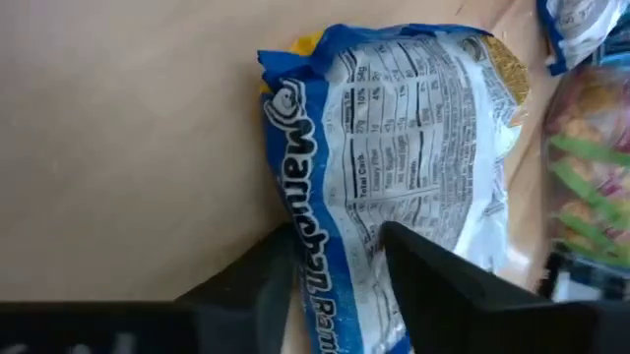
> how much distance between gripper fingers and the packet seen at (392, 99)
0.05 m
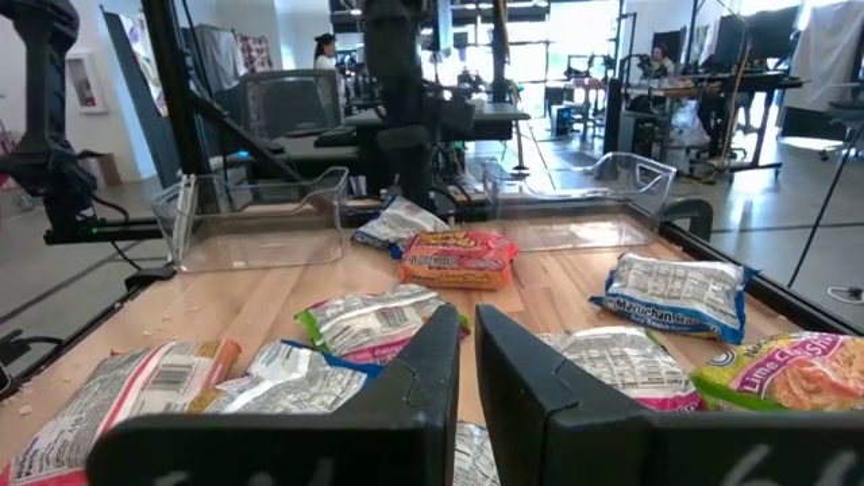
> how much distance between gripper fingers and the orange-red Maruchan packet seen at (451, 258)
0.42 m
